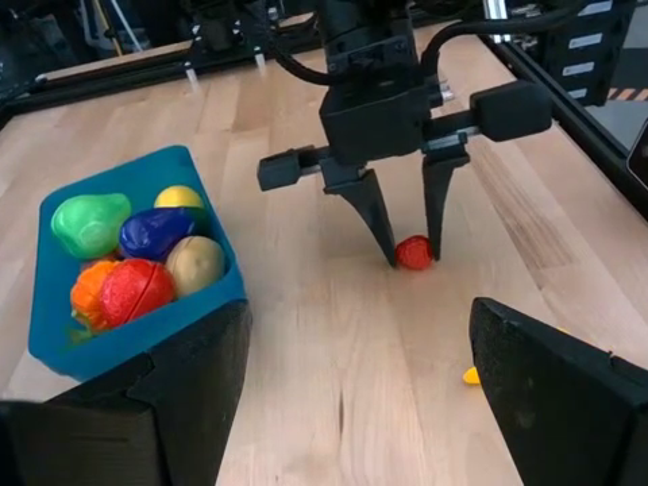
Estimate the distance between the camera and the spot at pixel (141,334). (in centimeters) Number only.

24.1

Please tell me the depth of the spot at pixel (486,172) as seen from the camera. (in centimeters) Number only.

37.7

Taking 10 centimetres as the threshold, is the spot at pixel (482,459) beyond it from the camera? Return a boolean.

True

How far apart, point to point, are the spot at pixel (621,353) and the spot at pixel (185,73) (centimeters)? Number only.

65.6

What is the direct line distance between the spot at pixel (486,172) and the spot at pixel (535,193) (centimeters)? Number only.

4.6

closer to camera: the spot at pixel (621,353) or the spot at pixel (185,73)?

spot at pixel (621,353)

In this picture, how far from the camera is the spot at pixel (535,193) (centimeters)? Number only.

34.8

